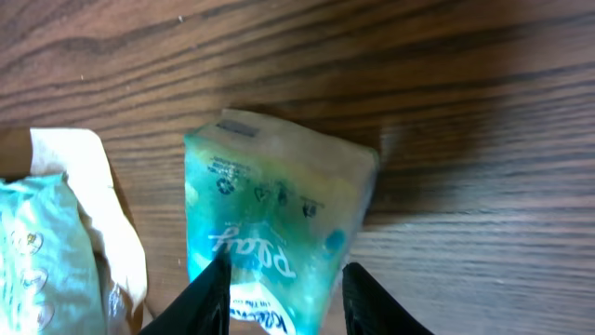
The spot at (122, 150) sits 13.2 cm from the camera.
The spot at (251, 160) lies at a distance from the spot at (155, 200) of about 8.3 cm.
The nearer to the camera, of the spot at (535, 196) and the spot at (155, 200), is the spot at (535, 196).
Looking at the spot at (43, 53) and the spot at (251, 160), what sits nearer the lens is the spot at (251, 160).
